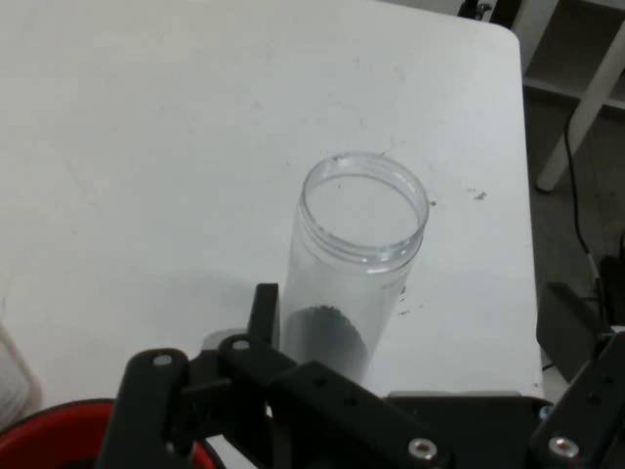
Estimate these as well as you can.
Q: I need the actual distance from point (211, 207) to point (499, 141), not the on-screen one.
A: 283 mm
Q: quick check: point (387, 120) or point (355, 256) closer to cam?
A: point (355, 256)
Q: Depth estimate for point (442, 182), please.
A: 528 mm
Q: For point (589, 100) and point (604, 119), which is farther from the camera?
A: point (604, 119)
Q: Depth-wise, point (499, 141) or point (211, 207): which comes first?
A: point (211, 207)
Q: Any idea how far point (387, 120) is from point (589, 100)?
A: 677 mm
